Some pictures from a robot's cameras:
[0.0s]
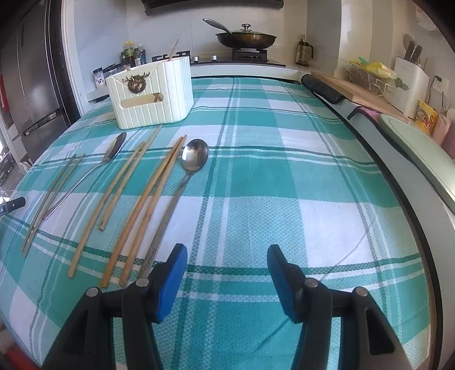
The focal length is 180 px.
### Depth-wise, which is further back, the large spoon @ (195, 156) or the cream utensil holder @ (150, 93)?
The cream utensil holder

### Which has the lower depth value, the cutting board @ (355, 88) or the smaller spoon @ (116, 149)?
The smaller spoon

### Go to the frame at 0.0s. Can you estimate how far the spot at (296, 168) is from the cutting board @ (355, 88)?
412 mm

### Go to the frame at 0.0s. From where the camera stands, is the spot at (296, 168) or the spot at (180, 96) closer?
The spot at (296, 168)

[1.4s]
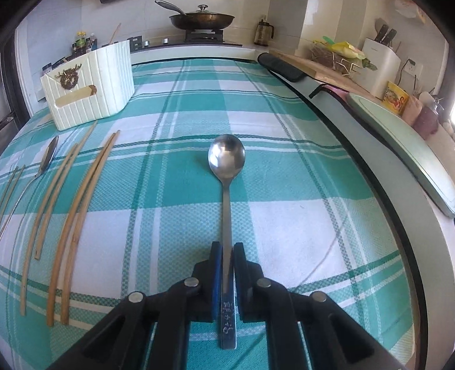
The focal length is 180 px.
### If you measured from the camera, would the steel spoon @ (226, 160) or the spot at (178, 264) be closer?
The spot at (178, 264)

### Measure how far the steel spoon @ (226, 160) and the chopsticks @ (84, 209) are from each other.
145 mm

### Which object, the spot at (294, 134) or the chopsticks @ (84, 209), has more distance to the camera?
The spot at (294, 134)

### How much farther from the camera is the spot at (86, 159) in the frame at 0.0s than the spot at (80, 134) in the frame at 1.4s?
50 mm

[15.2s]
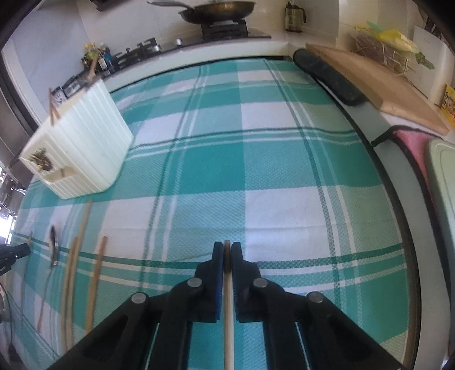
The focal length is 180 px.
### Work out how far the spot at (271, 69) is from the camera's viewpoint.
378 mm

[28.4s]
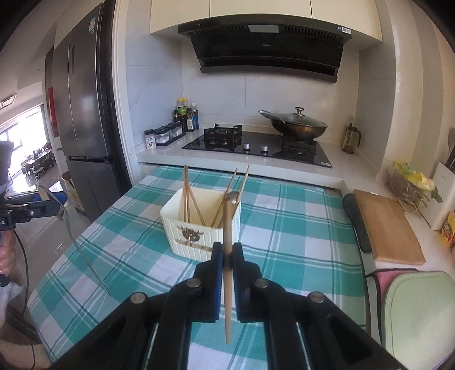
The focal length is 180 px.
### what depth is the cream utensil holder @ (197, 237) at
352 mm

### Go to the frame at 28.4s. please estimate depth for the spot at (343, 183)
633 mm

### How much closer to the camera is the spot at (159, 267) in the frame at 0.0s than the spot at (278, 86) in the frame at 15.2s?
234 mm

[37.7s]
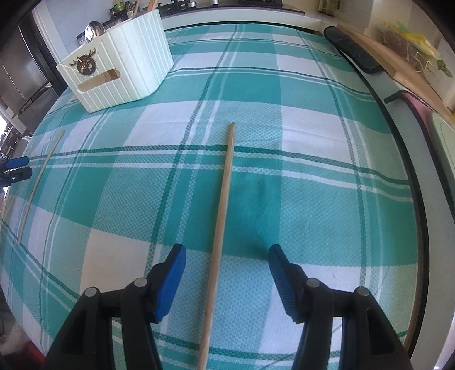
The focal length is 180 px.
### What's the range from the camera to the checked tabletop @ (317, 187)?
144 mm

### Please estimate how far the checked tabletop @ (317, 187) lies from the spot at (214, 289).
118 mm

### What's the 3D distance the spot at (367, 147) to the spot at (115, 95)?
349 mm

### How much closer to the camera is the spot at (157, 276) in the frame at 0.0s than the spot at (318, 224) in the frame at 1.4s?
70 mm

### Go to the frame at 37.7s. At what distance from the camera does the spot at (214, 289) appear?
113 mm

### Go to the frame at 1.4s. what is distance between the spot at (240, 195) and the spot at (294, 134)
144 mm

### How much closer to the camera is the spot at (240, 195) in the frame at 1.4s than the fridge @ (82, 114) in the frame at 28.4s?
662 mm

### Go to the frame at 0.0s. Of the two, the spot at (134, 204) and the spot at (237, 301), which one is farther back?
The spot at (134, 204)

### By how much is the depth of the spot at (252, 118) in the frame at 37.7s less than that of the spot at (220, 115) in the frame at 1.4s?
66 mm

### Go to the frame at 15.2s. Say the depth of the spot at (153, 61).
442 mm

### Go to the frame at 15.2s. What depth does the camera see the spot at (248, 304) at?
58 mm

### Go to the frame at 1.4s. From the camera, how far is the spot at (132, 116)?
242 mm

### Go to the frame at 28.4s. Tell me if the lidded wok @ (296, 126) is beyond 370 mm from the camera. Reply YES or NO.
YES

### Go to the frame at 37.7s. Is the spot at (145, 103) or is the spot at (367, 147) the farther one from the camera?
The spot at (145, 103)

